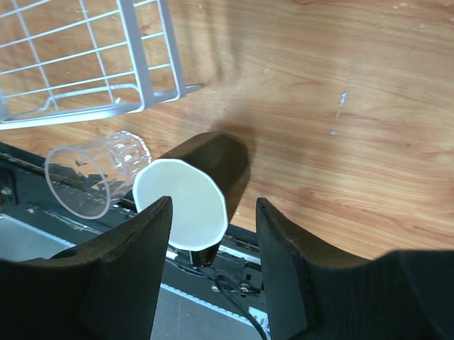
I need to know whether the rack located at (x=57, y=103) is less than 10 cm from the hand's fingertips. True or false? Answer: false
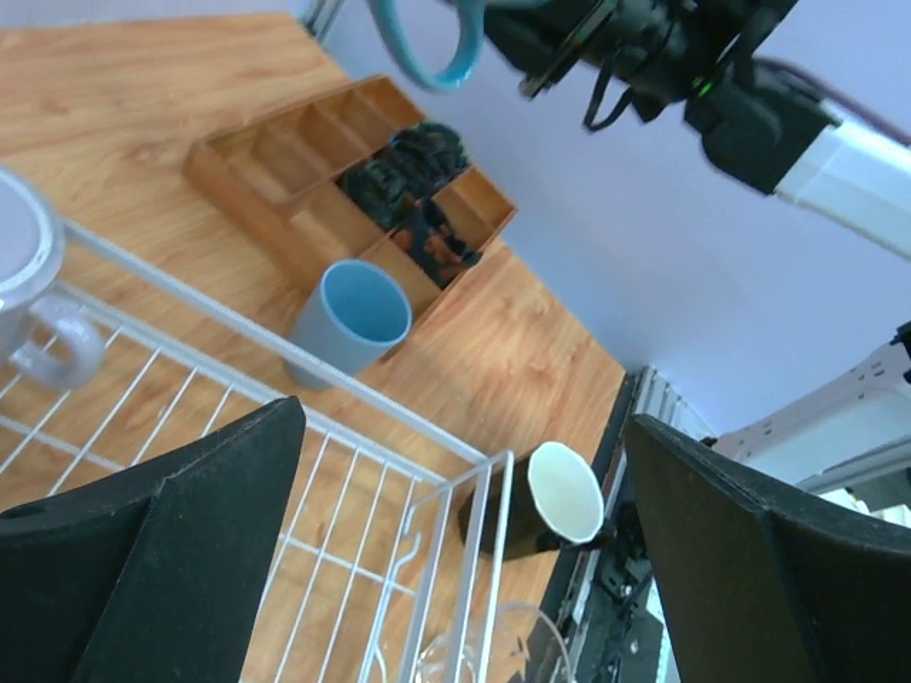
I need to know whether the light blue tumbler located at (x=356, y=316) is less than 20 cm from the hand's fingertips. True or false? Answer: false
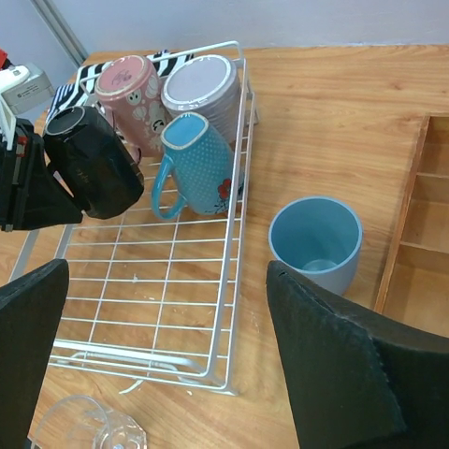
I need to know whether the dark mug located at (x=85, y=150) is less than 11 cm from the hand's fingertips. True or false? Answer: false
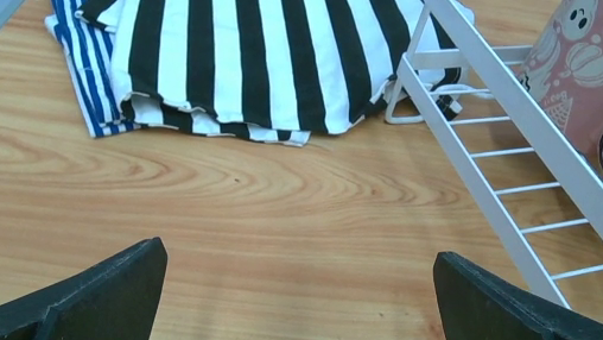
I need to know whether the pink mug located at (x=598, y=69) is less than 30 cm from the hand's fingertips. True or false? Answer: true
